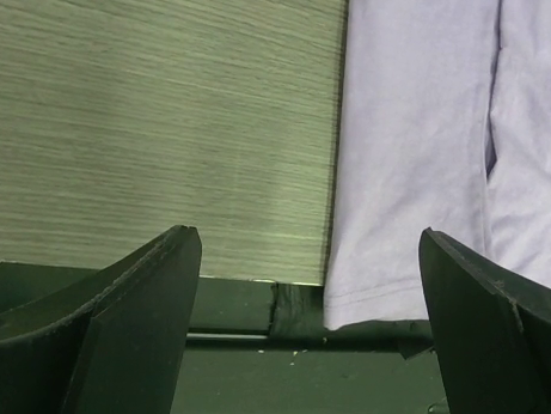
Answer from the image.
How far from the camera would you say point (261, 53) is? 26.0 cm
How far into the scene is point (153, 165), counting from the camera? 25.3 cm
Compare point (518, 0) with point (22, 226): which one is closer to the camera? point (22, 226)
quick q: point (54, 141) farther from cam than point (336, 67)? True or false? false
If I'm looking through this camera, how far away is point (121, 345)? 9.4 cm
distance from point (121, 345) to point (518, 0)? 33.2 cm
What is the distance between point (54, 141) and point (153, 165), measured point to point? 4.8 cm
